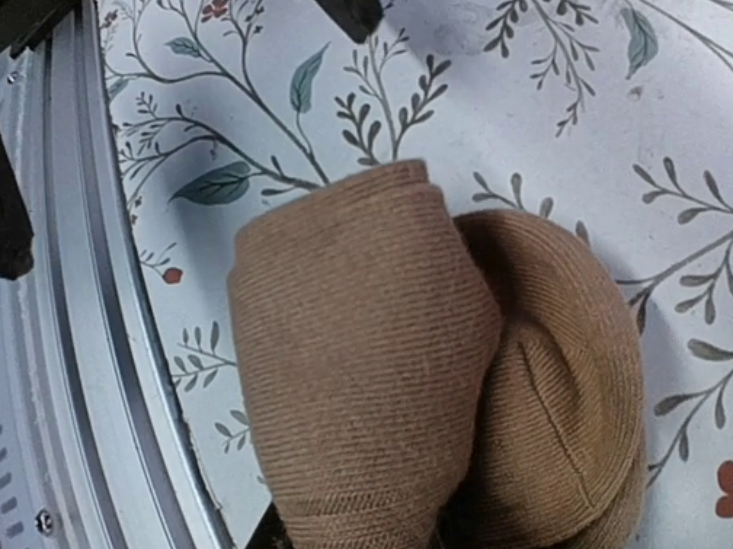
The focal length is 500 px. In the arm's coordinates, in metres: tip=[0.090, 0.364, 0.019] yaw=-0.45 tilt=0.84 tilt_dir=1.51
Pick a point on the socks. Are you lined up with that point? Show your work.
Socks: pixel (384, 375)
Going straight down, the gripper lands at: (388, 497)
Offset right in the picture ≈ 0.016 m
Offset up in the picture ≈ 0.027 m
Picture right, in the arm's axes = (cos(yaw), sin(yaw)) = (cos(-0.45), sin(-0.45)) = (0.900, -0.435)
Picture up, in the arm's axes = (-sin(yaw), cos(yaw)) = (0.435, 0.900)
Move = offset right * picture right + offset up * picture up = 0.016 * (0.900, -0.435) + 0.027 * (0.435, 0.900) = (0.026, 0.017) m
New position = tip + move = (0.090, 0.364) + (0.026, 0.017) = (0.116, 0.381) m
Length of the move = sqrt(0.026^2 + 0.017^2) = 0.031 m
Lined up (within 0.02 m)? 0.031 >= 0.02, so no
